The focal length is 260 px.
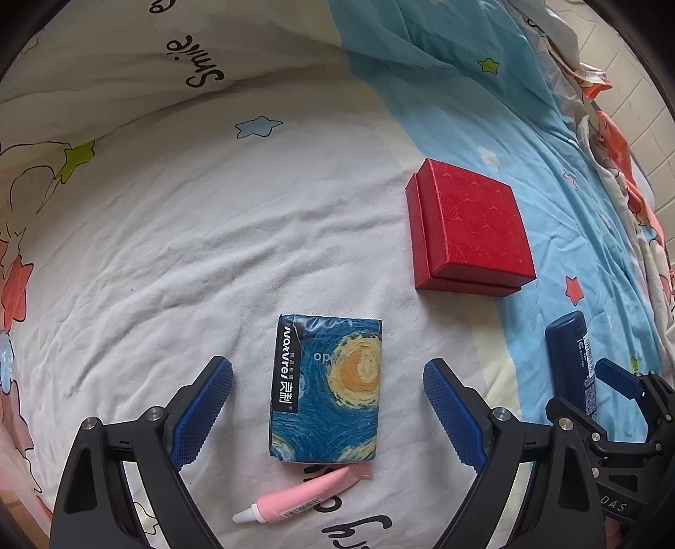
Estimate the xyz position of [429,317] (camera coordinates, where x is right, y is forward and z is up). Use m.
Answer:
(0.055, 0.133, -0.016)

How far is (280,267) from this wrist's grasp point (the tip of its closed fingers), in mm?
52

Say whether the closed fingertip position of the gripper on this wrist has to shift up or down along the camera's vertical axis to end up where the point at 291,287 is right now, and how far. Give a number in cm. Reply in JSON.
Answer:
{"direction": "up", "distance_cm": 3.6}

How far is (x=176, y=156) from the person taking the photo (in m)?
0.151

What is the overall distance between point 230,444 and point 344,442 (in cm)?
5.7

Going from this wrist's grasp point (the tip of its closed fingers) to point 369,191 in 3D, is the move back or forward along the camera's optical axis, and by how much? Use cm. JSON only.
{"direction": "forward", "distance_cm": 2.3}

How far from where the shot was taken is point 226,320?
0.402 ft

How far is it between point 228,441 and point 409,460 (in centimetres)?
9.2

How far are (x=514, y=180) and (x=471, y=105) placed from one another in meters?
0.107

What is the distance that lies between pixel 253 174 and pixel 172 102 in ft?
0.427

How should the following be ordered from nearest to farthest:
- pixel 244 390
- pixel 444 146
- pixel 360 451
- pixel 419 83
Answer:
1. pixel 360 451
2. pixel 244 390
3. pixel 444 146
4. pixel 419 83

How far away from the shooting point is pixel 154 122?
16.0 cm

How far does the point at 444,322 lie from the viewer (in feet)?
0.435

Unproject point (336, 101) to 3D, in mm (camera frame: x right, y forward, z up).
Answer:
(7, 180, 159)

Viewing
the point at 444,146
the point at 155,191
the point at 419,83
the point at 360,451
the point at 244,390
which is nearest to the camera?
the point at 360,451

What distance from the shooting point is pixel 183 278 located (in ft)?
0.414

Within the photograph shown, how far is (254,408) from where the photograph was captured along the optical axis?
0.111 meters

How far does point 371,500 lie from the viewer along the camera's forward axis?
3.98 inches

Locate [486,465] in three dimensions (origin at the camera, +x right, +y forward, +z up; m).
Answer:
(0.044, 0.049, -0.049)

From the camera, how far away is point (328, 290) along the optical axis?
5.20 inches

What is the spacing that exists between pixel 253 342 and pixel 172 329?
0.046 meters

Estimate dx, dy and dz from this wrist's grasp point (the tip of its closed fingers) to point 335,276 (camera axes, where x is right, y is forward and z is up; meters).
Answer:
(0.004, 0.004, 0.041)

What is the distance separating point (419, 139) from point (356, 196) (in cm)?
8.8

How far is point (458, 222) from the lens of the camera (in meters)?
0.114

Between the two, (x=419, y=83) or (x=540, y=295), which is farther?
(x=419, y=83)

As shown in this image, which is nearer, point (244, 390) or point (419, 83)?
point (244, 390)

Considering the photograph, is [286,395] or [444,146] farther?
[444,146]
